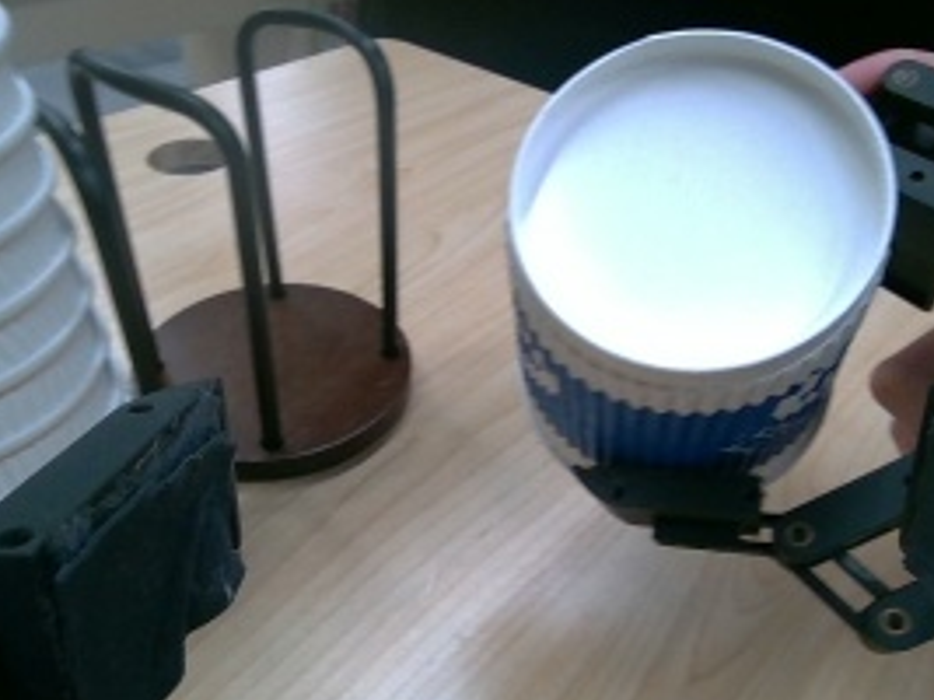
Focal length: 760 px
**Question:** Does the cup stretch wider than 10cm? Answer yes or no.
**Answer:** no

